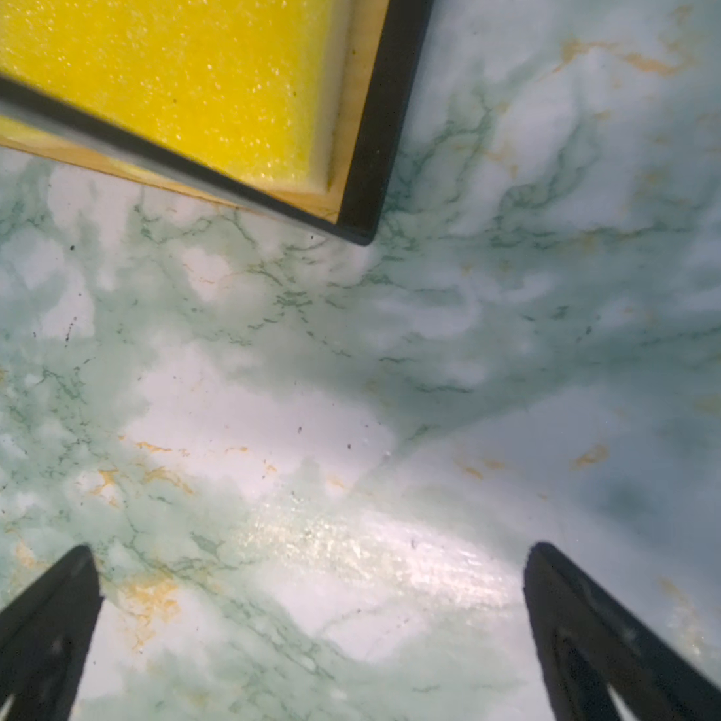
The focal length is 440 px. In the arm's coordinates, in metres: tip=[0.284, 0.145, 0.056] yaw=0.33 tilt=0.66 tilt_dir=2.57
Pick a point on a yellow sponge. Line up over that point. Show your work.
Yellow sponge: at (185, 35)
Where the gripper would land: (369, 496)
Offset right in the picture ≈ -0.042 m
Offset up in the picture ≈ 0.127 m
Picture right, in the arm's axes = (cos(yaw), sin(yaw)) = (cos(0.33), sin(0.33)) = (0.946, 0.324)
Picture up, in the arm's axes = (-sin(yaw), cos(yaw)) = (-0.324, 0.946)
Move = offset right · picture right + offset up · picture up = -0.042 · (0.946, 0.324) + 0.127 · (-0.324, 0.946) = (-0.081, 0.107) m
Target = tip + move = (0.284, 0.145) + (-0.081, 0.107) = (0.203, 0.252) m
Length of the move = √((-0.081)² + 0.107²) = 0.134 m
Already lined up (within 0.02 m)? 0.134 ≥ 0.02, so no
